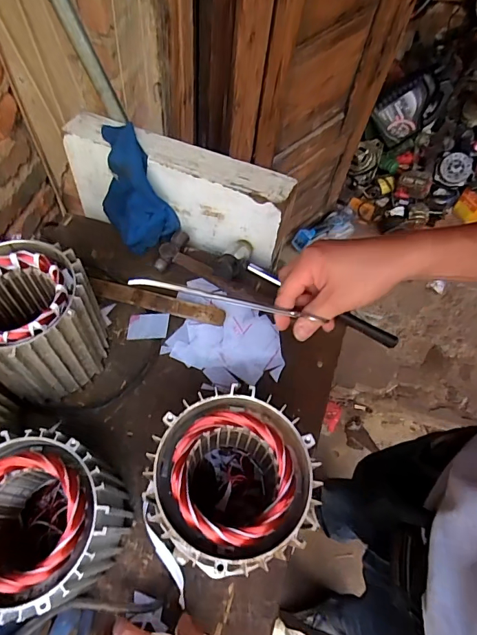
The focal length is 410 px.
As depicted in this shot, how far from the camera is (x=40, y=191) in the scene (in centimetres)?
74.0

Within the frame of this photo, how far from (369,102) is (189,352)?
2.759 ft

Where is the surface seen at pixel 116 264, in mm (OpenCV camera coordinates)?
(-182, -79, 594)

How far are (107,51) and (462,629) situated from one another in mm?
713

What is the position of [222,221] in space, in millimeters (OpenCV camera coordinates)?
(-25, -139, 593)

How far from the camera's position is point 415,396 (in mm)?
1248

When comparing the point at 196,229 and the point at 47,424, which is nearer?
the point at 47,424

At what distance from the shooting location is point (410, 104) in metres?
1.226

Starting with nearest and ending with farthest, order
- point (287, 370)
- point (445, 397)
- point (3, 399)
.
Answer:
1. point (3, 399)
2. point (287, 370)
3. point (445, 397)

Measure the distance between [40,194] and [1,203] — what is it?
0.099 meters

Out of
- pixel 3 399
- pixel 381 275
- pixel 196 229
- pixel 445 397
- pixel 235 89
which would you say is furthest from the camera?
pixel 445 397

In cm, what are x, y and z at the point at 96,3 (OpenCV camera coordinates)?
(-17.8, -39.1, 49.9)

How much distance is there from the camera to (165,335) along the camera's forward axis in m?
0.538

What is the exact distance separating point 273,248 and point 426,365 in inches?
34.85

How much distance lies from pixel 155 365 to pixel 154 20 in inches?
20.31

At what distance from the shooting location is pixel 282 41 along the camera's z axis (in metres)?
0.701

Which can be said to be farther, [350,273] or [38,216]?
[38,216]

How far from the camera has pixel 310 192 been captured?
3.975 feet

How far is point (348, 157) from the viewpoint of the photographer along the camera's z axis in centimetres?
120.6

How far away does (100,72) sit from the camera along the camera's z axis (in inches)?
20.25

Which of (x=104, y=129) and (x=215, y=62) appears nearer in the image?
(x=104, y=129)

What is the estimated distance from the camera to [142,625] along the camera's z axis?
40.1cm

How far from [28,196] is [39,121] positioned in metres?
0.133
